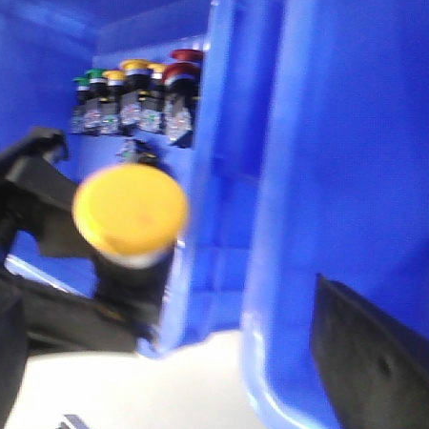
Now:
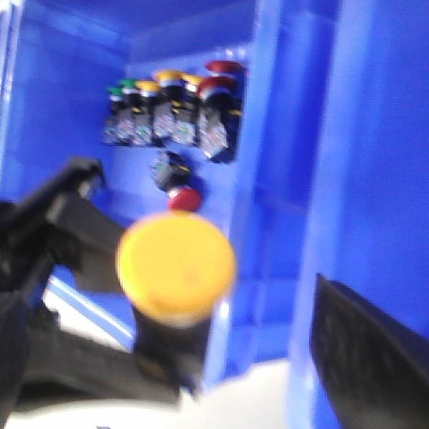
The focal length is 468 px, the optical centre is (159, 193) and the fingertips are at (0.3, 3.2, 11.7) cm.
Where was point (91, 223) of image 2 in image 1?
[52, 185]
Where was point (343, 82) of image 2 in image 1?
[293, 49]
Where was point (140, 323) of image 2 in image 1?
[98, 269]
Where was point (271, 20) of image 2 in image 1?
out of view
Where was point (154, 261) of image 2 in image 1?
[111, 207]
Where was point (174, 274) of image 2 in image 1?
[130, 218]
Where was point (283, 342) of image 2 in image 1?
[241, 310]
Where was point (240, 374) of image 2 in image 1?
[200, 340]
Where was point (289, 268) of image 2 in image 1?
[246, 238]
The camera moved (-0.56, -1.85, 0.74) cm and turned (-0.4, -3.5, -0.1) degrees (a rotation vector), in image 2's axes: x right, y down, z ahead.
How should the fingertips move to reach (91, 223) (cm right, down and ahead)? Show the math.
In image 1: (52, 185)
Lens distortion: small
With the camera's turn undone = (52, 185) rotated by (0.4, 3.5, 0.1) degrees = (82, 182)
Disparity in y = 182 − 223 = -41 px
Pixels from centre = 182 − 193 = -11 px
Depth = (focal length × move down − pixels from centre × move ahead) / disparity = (468 × (-1.85) − (-11) × 0.74) / (-41) = (-865.8 − (-8.14)) / (-41) = -857.66 / (-41) = 20.9 cm
Right of the camera = (x − centre x) × depth / focal length = (91 − 159) × 20.9 / 468 = -3.0 cm
Down from the camera = (y − centre y) × depth / focal length = (223 − 193) × 20.9 / 468 = 1.3 cm
Offset = (right, down, depth) − fingertips = (-3.0, 1.3, 20.9) − (0.3, 3.2, 11.7) = (-3.3, -1.9, 9.2) cm
Is that point where the fingertips would close? no
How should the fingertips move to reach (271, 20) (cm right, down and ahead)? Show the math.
In image 1: out of view, so can't triangulate
Depth by eye ≈ 25.3 cm
Right of the camera ≈ 6.0 cm
Down from the camera ≈ -9.2 cm
Offset = (right, down, depth) − fingertips = (6.0, -9.2, 25.3) − (0.3, 3.2, 11.7) = (5.7, -12.4, 13.6) cm
Is that point where the fingertips would close? no
